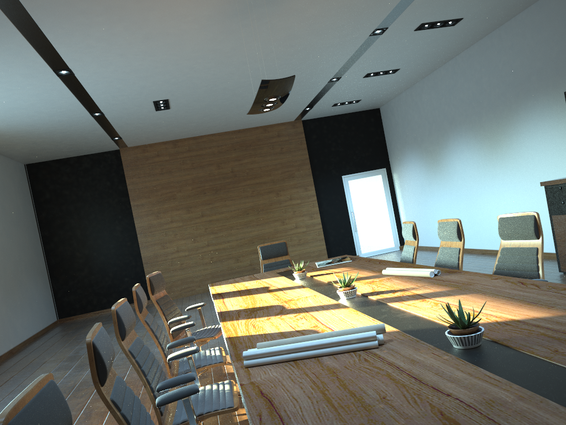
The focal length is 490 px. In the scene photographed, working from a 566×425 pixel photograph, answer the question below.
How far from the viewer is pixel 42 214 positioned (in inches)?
441

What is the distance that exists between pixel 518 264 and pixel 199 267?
891cm

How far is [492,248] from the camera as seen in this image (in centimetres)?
906

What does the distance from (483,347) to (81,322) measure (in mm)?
10407

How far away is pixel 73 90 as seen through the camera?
22.4 feet

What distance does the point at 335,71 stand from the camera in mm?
8417

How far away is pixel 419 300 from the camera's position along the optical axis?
2862 millimetres

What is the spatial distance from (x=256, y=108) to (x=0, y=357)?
6.14 m

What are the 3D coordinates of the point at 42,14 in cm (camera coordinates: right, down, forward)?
(-225, -206, 459)

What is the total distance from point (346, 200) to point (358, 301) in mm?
9448

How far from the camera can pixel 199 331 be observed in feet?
17.0

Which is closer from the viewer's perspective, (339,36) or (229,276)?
(339,36)

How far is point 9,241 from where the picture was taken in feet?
30.5

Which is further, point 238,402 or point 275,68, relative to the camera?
point 275,68

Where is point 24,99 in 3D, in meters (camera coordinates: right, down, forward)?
(-3.61, -1.88, 6.82)

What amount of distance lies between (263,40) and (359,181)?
6.72 m

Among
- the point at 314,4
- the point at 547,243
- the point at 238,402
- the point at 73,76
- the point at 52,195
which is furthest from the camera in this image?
the point at 52,195

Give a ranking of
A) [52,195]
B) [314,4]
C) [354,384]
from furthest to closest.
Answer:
[52,195], [314,4], [354,384]

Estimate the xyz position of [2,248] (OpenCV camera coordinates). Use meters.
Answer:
(-5.10, 0.25, 8.90)

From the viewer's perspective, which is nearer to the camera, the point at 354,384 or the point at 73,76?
the point at 354,384

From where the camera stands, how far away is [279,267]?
6.50 metres

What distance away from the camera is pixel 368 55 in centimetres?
788

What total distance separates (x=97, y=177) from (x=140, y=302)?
8.56m
